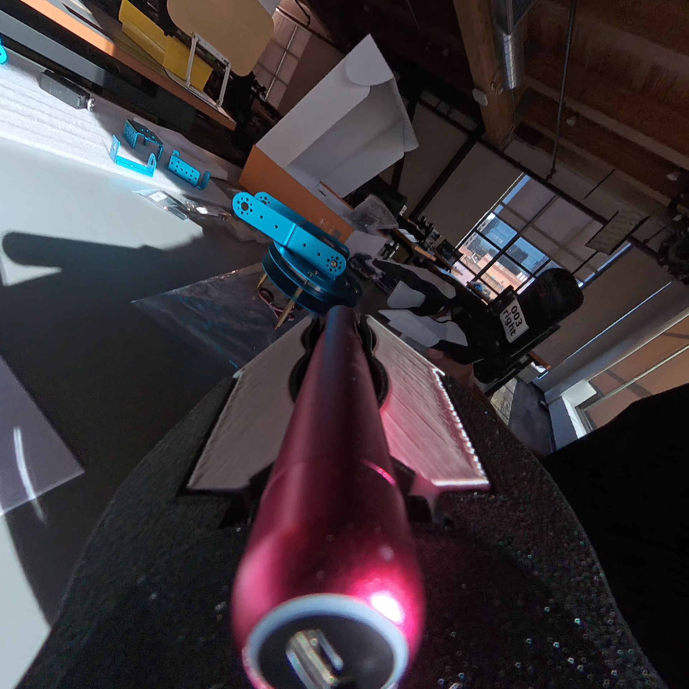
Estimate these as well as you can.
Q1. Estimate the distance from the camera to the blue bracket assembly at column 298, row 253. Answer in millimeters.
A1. 307 millimeters

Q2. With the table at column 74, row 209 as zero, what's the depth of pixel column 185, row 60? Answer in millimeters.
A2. 886 millimeters

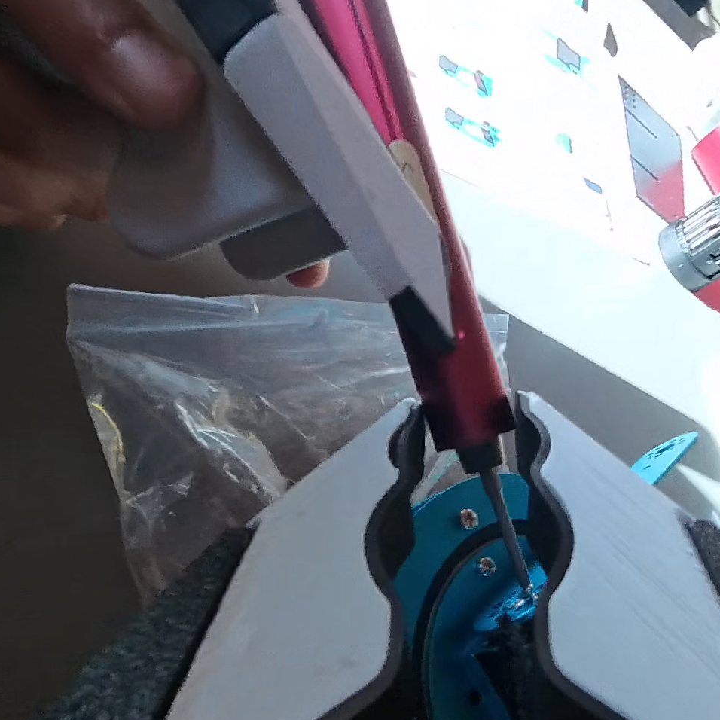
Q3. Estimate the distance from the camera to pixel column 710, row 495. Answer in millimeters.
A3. 346 millimeters

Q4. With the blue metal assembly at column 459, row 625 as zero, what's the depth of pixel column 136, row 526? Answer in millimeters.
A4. 52 millimeters

